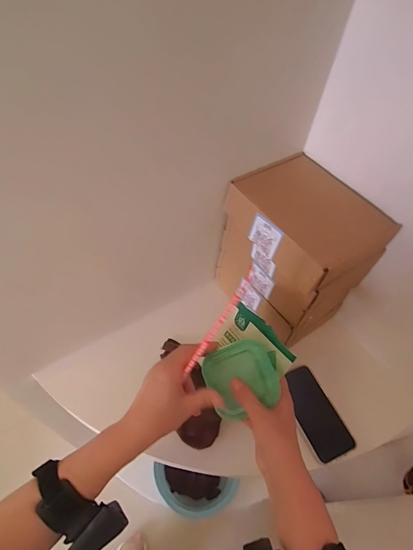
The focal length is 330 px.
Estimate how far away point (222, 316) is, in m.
0.37
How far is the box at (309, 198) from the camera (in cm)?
49.4
